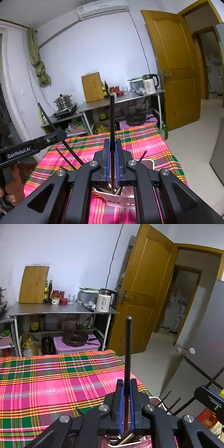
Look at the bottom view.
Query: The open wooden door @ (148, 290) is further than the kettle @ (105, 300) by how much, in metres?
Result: 0.33 m.
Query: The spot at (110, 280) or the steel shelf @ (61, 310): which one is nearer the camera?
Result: The steel shelf @ (61, 310).
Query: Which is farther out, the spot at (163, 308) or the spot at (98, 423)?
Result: The spot at (163, 308).
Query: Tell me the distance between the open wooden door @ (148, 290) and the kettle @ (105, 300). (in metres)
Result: 0.69 m.
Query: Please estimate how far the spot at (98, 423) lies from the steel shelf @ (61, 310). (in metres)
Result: 1.23 m.
